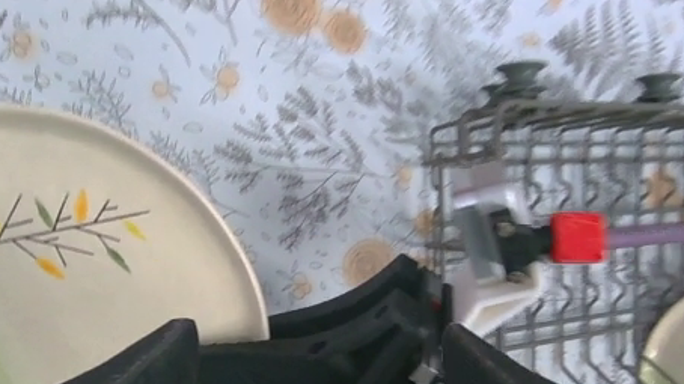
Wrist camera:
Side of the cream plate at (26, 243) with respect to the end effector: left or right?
left
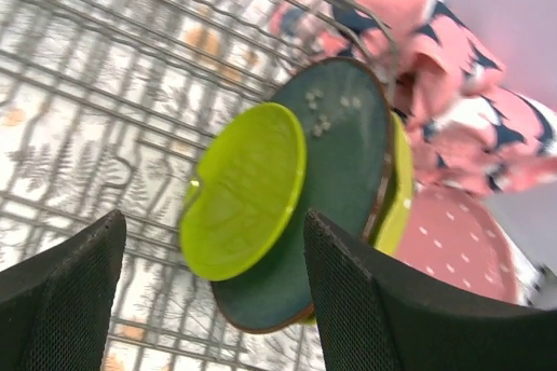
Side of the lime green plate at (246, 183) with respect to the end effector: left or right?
right
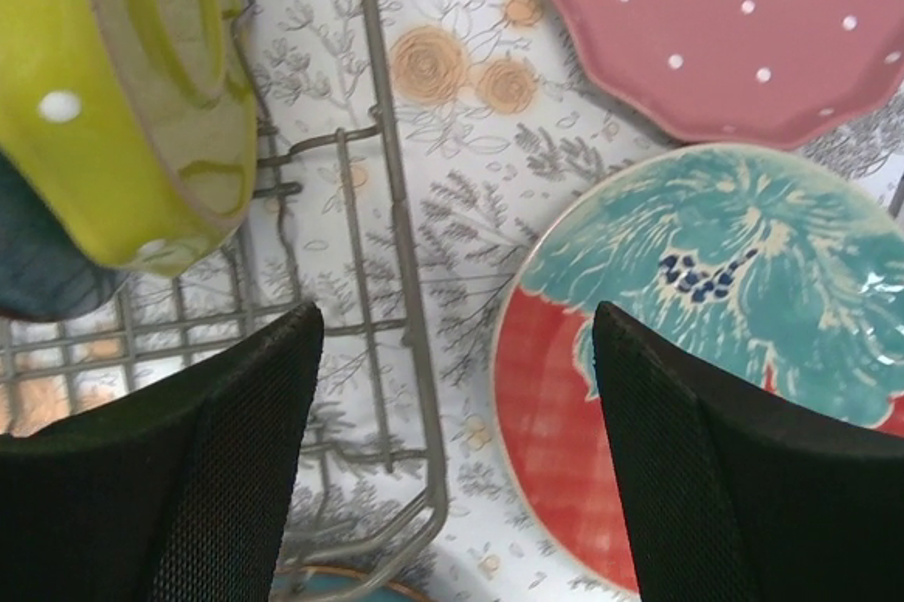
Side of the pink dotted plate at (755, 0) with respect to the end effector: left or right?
right
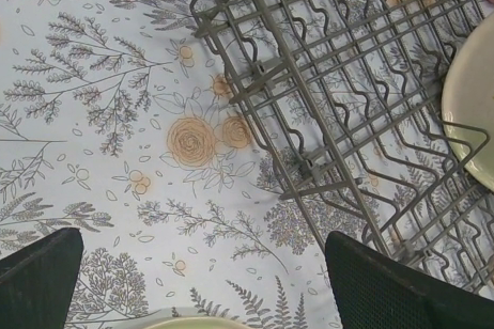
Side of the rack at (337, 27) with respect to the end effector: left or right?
right
